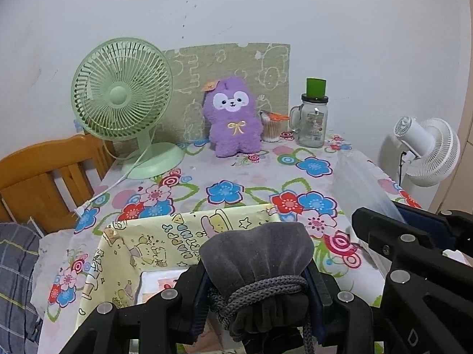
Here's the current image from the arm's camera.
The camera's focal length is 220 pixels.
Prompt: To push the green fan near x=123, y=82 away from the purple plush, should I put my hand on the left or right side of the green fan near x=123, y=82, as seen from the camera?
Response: right

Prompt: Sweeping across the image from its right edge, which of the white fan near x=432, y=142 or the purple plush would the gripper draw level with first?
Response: the white fan

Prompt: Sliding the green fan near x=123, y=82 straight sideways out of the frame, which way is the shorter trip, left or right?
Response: left

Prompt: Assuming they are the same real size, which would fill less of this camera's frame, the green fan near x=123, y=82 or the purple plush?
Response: the purple plush

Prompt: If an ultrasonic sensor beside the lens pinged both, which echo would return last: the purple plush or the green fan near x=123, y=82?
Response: the purple plush

